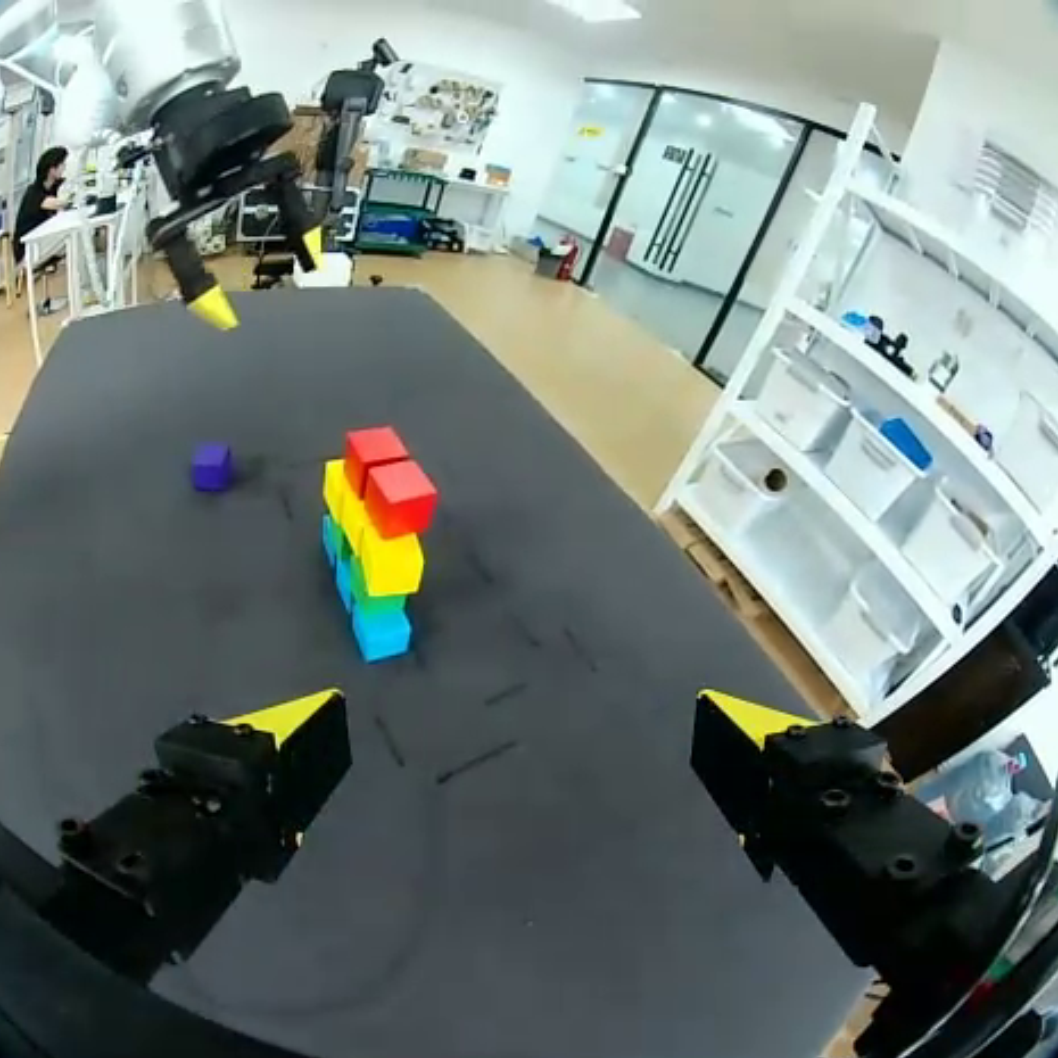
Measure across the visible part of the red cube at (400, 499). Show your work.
Real span: about 4.1 cm
Edges: (393, 463), (408, 534)
Apparent span = sqrt((408 - 393)^2 + (534 - 463)^2) = 73 px
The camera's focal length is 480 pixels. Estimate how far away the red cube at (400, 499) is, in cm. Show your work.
Distance from the camera = focal length * real span / apparent span = 480 * 4.1 / 73 = 27.0 cm
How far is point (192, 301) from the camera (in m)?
0.240
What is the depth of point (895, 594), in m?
1.305
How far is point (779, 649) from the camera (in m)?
1.504
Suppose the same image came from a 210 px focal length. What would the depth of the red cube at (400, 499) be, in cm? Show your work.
Distance from the camera = focal length * real span / apparent span = 210 * 4.1 / 73 = 11.8 cm
